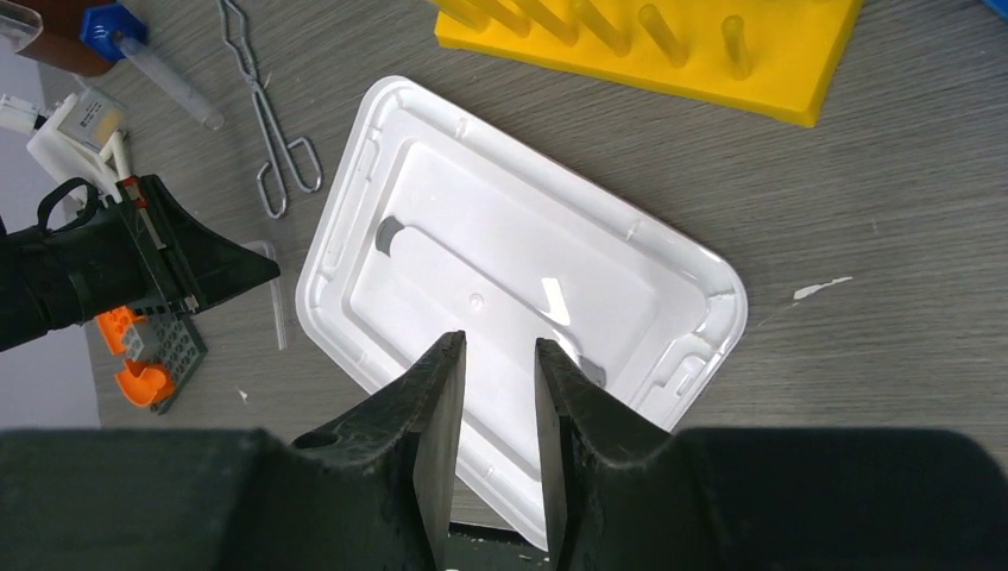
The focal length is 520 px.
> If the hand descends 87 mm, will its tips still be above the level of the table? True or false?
true
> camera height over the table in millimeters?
299
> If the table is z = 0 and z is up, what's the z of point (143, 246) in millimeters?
125
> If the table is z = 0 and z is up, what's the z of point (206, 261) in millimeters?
78
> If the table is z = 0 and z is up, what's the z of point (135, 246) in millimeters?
126
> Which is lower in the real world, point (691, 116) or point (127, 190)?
point (691, 116)
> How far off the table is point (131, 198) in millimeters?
128
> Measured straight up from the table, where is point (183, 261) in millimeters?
100
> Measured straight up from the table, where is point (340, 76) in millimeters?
0
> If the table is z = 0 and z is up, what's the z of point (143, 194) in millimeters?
119
